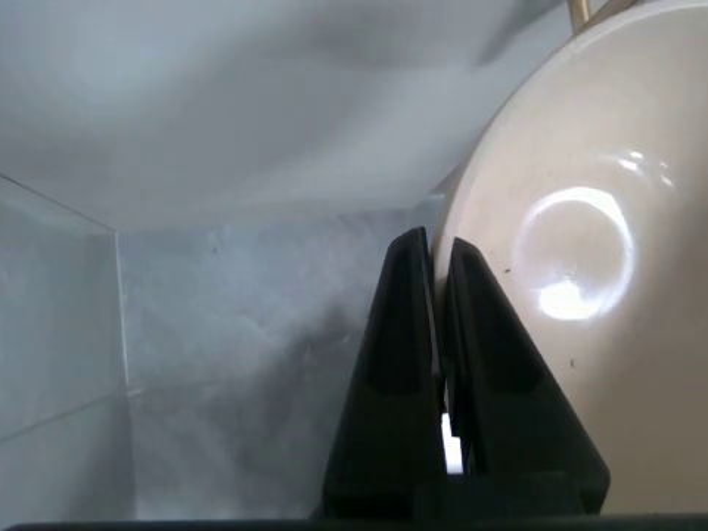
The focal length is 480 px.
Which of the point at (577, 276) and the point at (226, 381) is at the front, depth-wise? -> The point at (577, 276).
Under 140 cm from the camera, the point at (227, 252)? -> Yes.
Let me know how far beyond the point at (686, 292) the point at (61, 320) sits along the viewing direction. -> 39.1 cm.
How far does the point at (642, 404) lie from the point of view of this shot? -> 17.1 cm.
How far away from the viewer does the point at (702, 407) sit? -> 16.3 cm.
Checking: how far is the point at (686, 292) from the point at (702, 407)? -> 4.5 cm.
